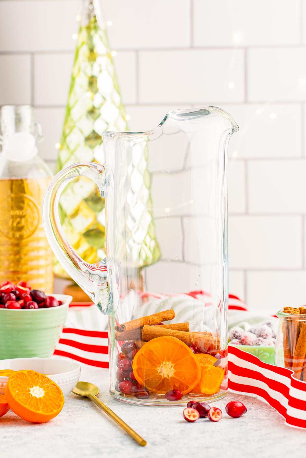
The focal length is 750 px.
1. please estimate depth for the gold spoon at (92, 396)
In centimetres, please. A rough figure will do.
68 cm
2. Please tell me the depth of the cinnamon stick at (183, 336) as seen from the camera. In centimetres, please. A rough figure will do.
66 cm
3. From where the camera sits, does the spot at pixel (140, 261) lie nearer than the spot at pixel (32, 199)? Reply YES or NO.
YES
